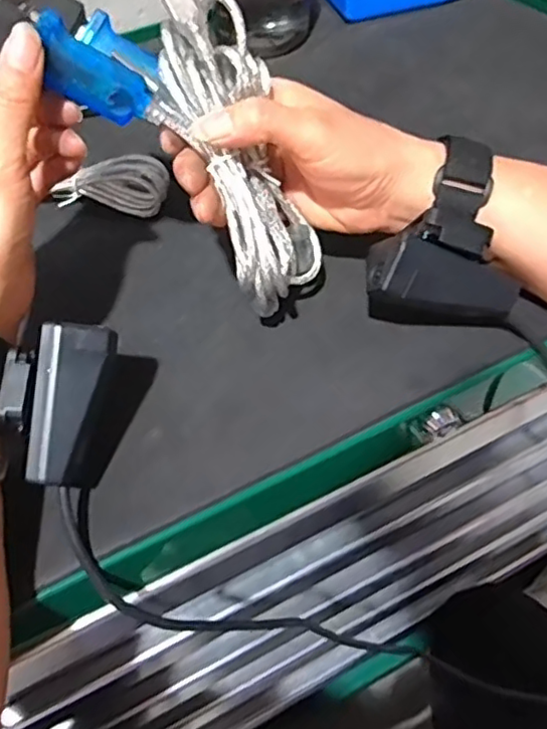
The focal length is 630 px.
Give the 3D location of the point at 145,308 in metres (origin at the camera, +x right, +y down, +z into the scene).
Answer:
(-0.077, -0.034, 0.372)

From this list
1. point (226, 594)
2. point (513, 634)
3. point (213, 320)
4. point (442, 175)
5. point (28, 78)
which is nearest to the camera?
point (28, 78)

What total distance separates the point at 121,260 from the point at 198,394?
122 mm

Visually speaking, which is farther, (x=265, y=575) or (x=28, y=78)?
(x=265, y=575)

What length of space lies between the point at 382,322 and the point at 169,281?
13.1 cm

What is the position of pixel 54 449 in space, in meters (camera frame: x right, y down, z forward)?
(-0.092, 0.036, 0.263)

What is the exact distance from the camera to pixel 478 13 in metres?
0.578

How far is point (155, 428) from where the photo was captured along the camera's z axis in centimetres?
31.8

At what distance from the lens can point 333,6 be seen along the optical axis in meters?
0.607

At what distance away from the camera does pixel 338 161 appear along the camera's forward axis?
0.995ft

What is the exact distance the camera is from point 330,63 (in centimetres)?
54.1

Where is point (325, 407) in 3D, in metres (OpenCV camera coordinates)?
(0.026, 0.022, 0.336)

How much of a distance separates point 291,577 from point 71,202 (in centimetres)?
29.9

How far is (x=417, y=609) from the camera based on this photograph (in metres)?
0.787

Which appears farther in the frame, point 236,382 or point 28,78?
point 236,382

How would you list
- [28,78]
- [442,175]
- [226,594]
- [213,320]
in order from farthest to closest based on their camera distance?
[226,594]
[213,320]
[442,175]
[28,78]

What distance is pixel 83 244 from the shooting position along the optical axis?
41.3cm

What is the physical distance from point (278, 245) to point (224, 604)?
0.788ft

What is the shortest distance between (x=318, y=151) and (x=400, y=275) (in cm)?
7.1

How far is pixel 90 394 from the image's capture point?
26.9 centimetres

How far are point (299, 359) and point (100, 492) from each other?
0.411ft

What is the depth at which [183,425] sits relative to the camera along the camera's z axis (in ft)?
1.056

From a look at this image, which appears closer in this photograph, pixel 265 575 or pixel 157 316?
pixel 157 316
